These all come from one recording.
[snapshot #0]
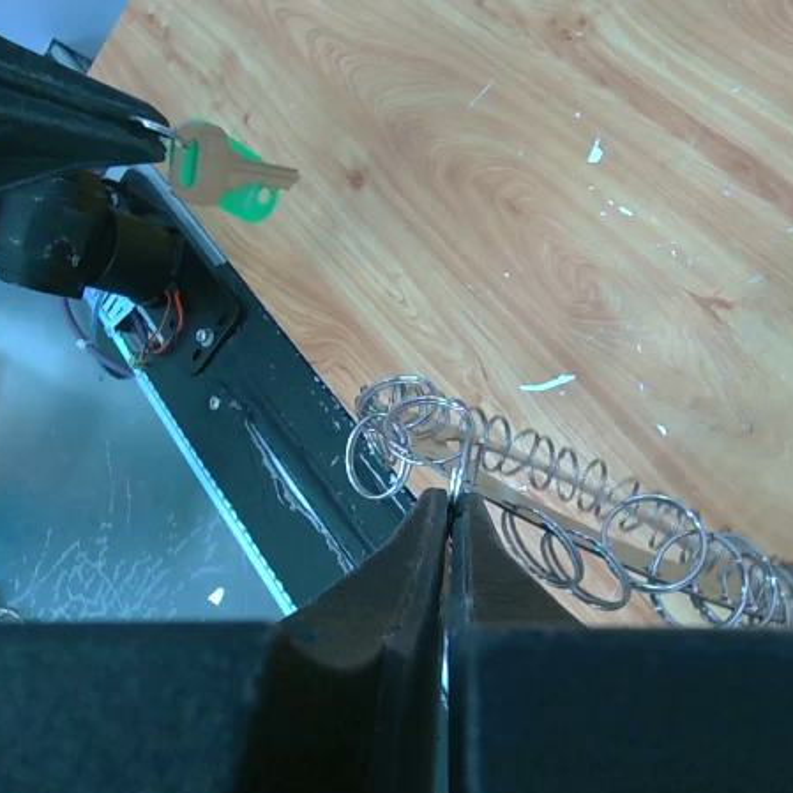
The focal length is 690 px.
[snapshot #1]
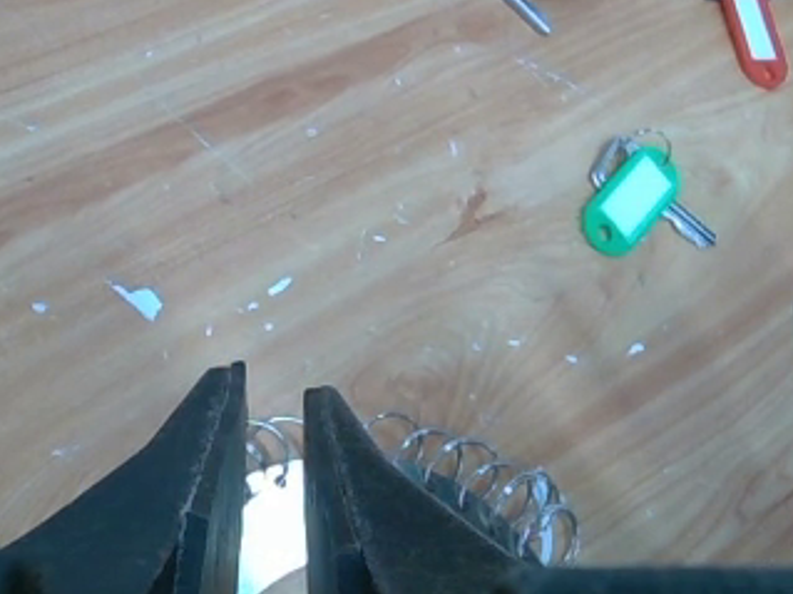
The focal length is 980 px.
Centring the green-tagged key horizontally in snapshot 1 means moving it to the left.
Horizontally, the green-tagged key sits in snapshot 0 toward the left.
